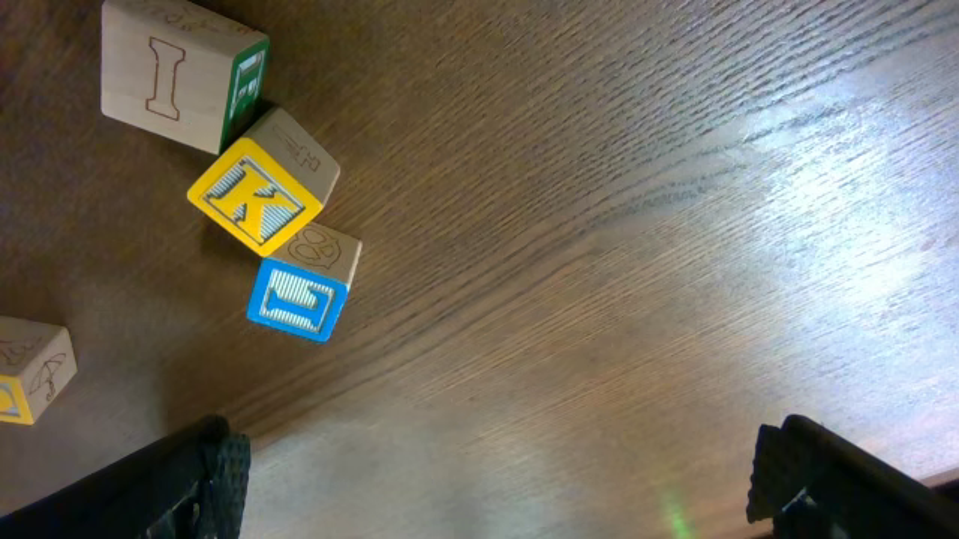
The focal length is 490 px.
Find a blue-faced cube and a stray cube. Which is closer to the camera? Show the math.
Blue-faced cube: at (304, 279), depth: about 16.5 cm
Stray cube: at (185, 57), depth: about 12.2 cm
Comparison: 12.2 < 16.5
Closer to the camera: stray cube
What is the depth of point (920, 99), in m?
0.169
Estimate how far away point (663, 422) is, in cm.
27.0
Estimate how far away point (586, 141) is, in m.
0.173
